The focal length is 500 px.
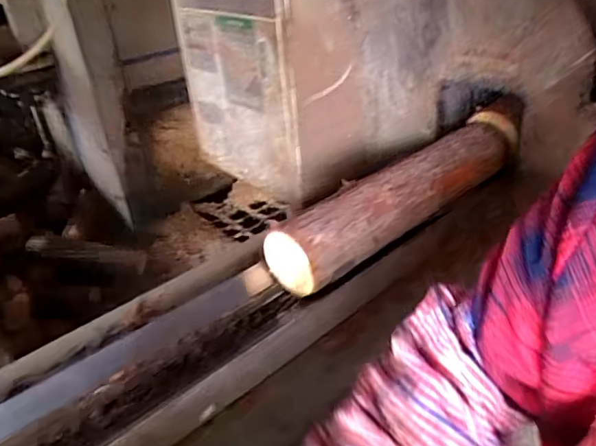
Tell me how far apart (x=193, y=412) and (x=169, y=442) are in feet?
0.121

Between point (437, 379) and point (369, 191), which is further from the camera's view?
point (369, 191)

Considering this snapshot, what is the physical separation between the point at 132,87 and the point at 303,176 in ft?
5.137

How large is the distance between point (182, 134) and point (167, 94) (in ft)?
1.080

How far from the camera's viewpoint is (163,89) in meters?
2.432

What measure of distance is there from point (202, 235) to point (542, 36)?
2.090 meters

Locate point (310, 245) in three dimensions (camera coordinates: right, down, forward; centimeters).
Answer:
(1.6, 3.0, 64.1)

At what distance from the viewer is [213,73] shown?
1105 millimetres

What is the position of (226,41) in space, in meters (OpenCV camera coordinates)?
(-0.142, -0.363, 0.983)

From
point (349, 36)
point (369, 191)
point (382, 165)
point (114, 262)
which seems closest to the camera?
point (369, 191)

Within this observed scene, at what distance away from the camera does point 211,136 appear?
4.133ft

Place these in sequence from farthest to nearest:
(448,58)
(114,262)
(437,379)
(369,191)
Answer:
(114,262) > (448,58) > (369,191) > (437,379)

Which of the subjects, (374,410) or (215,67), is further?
(215,67)

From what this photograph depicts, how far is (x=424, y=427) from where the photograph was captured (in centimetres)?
33.0

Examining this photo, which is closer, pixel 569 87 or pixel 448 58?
pixel 569 87

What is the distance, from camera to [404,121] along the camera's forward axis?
40.83 inches

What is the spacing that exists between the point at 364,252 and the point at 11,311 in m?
1.626

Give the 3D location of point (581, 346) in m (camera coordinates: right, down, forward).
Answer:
(0.143, 0.062, 0.250)

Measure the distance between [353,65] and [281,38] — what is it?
181mm

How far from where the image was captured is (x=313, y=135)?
1004 mm

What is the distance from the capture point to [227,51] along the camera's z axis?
39.48 inches

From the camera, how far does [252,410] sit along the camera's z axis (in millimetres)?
538

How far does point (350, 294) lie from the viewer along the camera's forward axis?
0.661m
